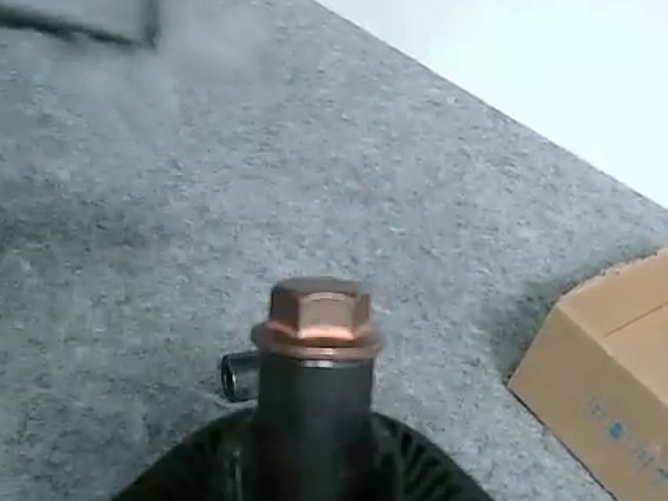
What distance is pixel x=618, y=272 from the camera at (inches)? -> Pixel x=618, y=272 sits about 11.3 in away.
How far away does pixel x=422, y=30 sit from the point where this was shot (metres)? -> Somewhere near 0.521 m.
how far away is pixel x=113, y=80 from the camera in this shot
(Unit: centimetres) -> Depth: 40.8 cm.
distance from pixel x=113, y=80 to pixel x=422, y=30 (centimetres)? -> It comes to 22.9 cm.
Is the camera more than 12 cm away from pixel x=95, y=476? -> Yes.
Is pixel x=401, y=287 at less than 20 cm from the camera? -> No.
